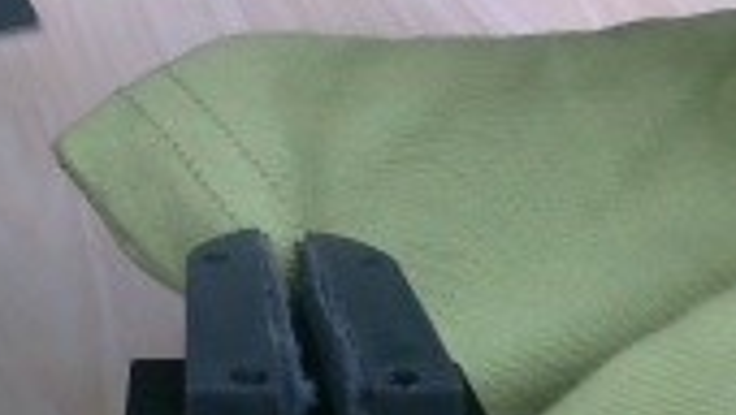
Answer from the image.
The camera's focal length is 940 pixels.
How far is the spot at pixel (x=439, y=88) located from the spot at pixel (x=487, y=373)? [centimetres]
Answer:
6.9 centimetres
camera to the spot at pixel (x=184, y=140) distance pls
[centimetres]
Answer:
15.7 centimetres
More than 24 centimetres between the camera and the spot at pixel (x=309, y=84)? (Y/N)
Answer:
N
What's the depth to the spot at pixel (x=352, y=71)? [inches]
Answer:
7.2 inches
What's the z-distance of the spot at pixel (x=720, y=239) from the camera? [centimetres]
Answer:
16.9 centimetres
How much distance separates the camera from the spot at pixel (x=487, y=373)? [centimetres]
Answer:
13.1 centimetres
